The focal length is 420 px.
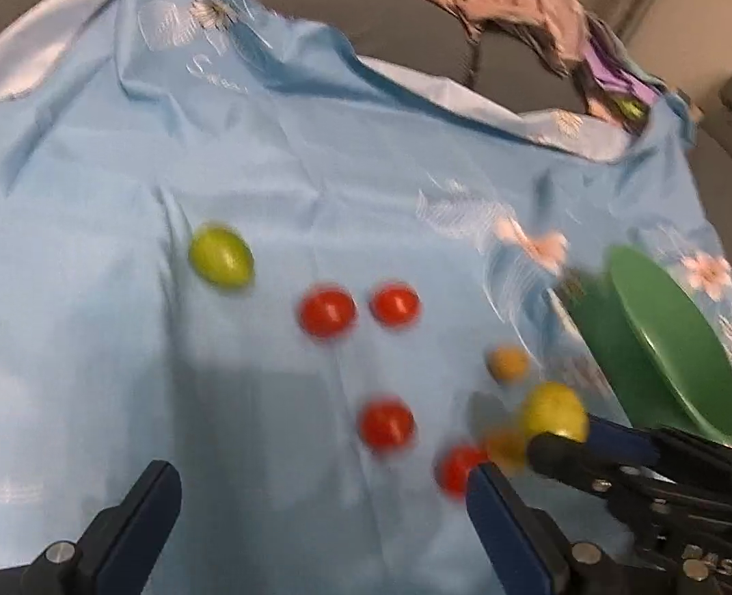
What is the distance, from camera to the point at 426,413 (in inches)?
9.16

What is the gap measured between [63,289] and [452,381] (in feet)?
0.772

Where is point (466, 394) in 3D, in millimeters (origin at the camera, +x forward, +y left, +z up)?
(254, -64, -59)

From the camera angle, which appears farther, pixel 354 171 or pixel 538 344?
pixel 354 171

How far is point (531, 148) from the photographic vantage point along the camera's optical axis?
635 mm

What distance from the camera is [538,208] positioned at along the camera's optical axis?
48.1cm

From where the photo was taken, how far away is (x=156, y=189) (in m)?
0.227

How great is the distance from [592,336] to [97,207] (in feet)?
1.157

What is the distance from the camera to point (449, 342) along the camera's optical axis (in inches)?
10.99

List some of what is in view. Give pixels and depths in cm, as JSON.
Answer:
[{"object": "green bowl", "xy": [670, 333], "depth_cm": 36.4}, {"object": "green fruit", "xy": [222, 256], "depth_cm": 22.5}, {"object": "orange fruit", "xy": [509, 364], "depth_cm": 26.2}]

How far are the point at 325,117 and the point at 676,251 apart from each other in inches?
26.86

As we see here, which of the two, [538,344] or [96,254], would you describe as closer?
[96,254]

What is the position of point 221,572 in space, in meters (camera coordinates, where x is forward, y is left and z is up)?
(0.128, 0.054, -0.105)

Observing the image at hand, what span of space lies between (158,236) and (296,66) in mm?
356

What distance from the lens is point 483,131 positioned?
616 millimetres

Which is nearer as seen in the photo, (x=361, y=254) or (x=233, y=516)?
(x=233, y=516)

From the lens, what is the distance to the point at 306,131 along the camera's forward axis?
0.410m

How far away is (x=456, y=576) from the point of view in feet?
0.552
